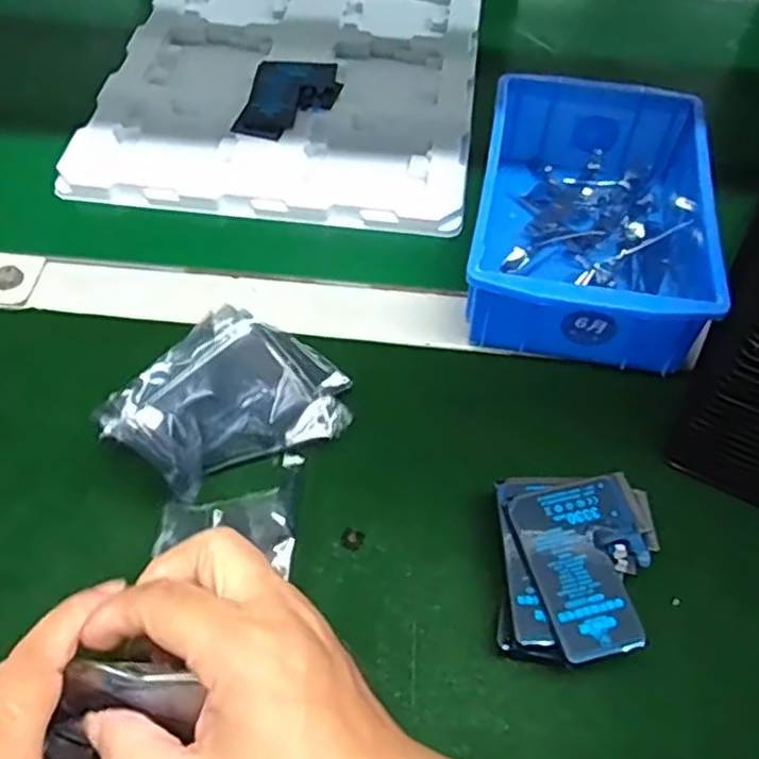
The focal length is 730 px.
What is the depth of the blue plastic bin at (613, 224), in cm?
44.5
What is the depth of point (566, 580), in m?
0.313
